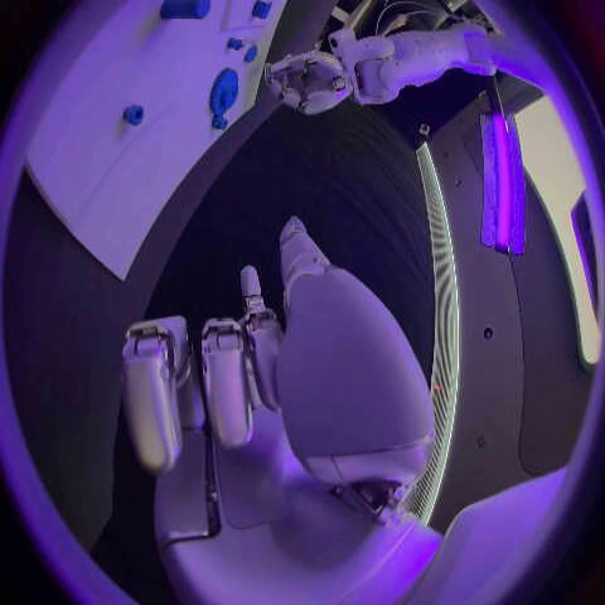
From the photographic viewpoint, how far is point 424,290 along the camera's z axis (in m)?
1.235

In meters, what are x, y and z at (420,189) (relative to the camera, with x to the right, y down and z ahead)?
(1.566, -1.152, 1.649)

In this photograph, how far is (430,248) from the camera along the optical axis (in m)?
1.443

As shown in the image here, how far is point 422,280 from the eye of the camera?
1.244 meters

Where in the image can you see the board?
[115, 165]

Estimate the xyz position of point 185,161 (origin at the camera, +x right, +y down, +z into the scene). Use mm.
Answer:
(-168, -171, 192)

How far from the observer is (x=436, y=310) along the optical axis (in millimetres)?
1292

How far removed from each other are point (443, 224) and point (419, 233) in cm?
48.0

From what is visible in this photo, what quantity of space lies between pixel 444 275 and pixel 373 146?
4.009 feet

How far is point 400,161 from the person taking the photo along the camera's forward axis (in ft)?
4.966

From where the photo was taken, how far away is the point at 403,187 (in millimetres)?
1393

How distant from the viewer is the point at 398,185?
4.403ft

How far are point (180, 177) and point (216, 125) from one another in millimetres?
91

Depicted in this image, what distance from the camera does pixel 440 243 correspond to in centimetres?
140.4

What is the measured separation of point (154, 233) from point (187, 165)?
99mm
